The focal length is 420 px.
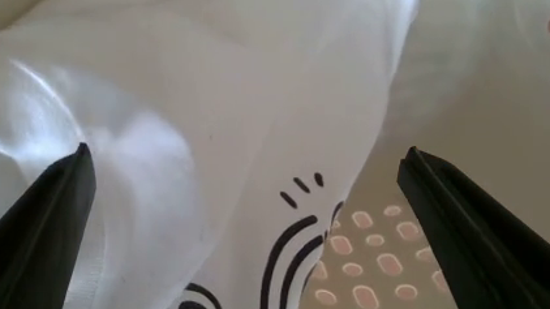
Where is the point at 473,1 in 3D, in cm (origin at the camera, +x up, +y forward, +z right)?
(13.8, 42.1, 17.8)

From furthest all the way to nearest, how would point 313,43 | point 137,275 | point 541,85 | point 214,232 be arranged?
point 541,85, point 313,43, point 214,232, point 137,275

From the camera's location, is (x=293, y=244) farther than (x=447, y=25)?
No

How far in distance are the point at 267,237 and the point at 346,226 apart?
8.78 inches

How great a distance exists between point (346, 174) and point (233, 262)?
11.6 centimetres

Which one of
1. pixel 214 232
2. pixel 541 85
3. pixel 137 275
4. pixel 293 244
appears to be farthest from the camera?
pixel 541 85

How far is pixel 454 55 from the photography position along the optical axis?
44.3cm

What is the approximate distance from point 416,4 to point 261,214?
0.931 feet

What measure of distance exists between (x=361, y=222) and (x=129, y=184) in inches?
12.71

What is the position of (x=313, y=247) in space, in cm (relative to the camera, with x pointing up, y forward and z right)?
(-5.3, 24.4, 2.1)

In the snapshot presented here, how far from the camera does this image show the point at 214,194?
7.41 inches

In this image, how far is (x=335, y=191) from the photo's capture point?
27.9 cm

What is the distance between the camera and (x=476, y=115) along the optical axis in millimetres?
437

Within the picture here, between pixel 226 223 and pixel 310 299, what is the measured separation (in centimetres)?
17.5

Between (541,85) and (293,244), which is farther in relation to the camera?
(541,85)

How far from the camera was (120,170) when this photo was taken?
14.8 cm

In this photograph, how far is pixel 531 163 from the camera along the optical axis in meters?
0.38

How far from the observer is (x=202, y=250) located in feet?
0.59

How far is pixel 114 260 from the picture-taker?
145 millimetres

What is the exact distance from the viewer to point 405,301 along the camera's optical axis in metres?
0.34

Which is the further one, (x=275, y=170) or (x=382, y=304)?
(x=382, y=304)

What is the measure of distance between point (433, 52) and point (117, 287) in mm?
391

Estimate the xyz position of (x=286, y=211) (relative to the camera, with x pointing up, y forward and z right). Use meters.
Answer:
(-0.033, 0.242, 0.006)
